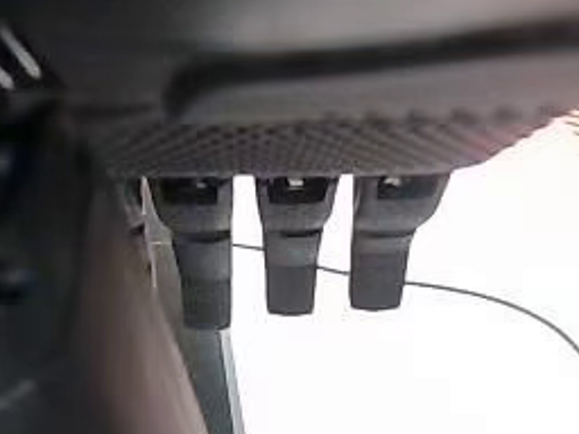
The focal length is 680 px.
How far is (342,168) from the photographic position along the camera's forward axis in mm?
84

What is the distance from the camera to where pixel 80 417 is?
57mm

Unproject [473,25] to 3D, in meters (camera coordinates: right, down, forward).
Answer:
(0.013, -0.014, 0.056)

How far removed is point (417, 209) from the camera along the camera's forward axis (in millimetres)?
123

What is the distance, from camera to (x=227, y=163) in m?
0.079

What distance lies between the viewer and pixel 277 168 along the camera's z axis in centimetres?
8.2

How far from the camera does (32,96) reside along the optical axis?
5.7 cm

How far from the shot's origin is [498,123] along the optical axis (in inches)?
2.78

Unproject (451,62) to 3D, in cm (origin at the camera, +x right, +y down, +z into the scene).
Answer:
(1.2, -1.2, 5.9)

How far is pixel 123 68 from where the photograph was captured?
0.185 feet

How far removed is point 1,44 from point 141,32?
11 millimetres

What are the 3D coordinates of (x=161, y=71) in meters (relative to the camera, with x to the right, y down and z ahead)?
(-0.010, -0.011, 0.057)

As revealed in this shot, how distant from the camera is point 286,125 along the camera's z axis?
73mm
